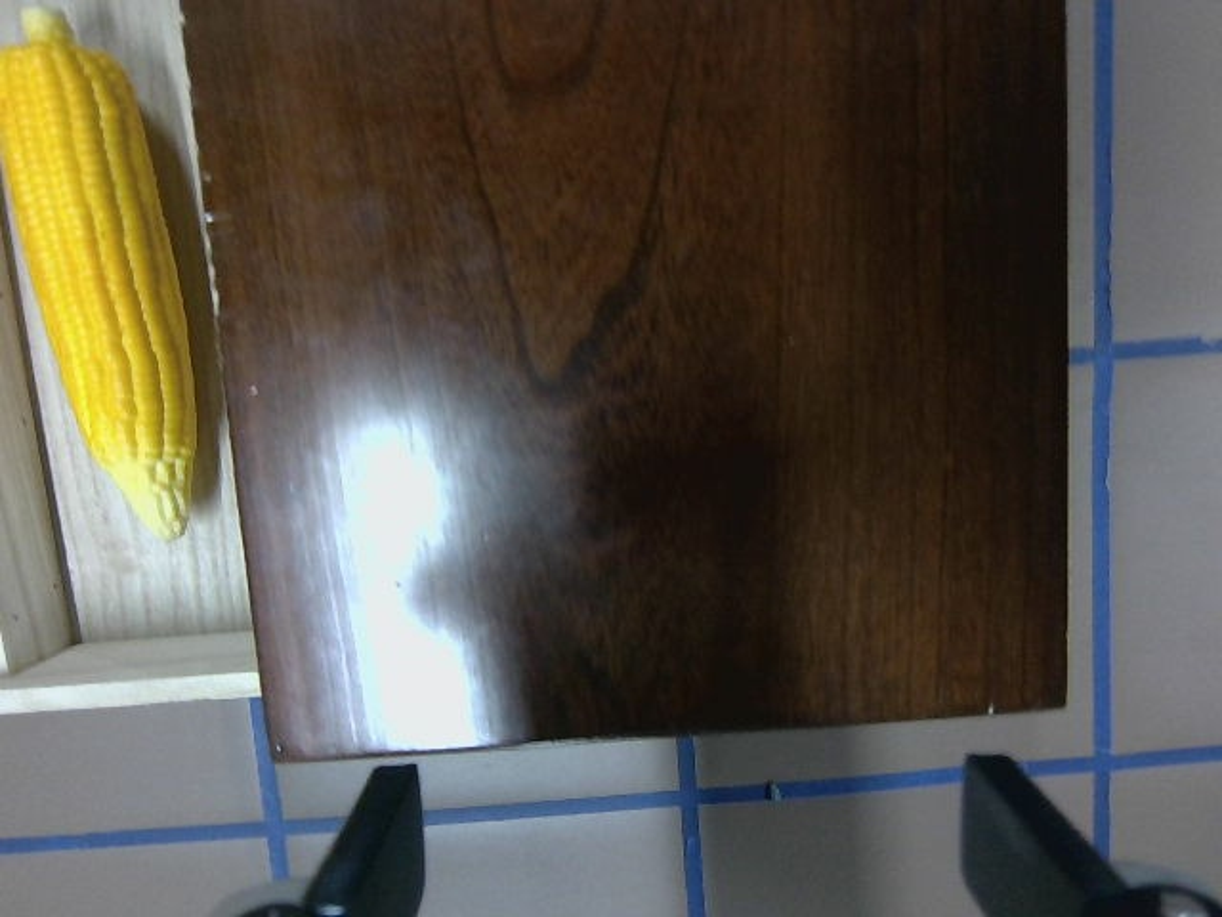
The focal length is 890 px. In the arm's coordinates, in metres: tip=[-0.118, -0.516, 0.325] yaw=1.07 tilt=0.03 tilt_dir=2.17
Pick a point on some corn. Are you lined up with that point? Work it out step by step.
Corn: at (73, 148)
Where the gripper would land: (653, 610)
Offset right in the picture ≈ -0.223 m
Offset up in the picture ≈ 0.171 m
Picture right, in the arm's axes = (cos(yaw), sin(yaw)) = (cos(1.07), sin(1.07)) = (0.480, 0.877)
Picture up, in the arm's axes = (-sin(yaw), cos(yaw)) = (-0.877, 0.480)
Move = offset right * picture right + offset up * picture up = -0.223 * (0.480, 0.877) + 0.171 * (-0.877, 0.480) = (-0.257, -0.113) m
New position = tip + move = (-0.118, -0.516) + (-0.257, -0.113) = (-0.375, -0.629) m
Length of the move = sqrt((-0.257)^2 + (-0.113)^2) = 0.281 m
Lined up (within 0.02 m)? 0.281 >= 0.02, so no
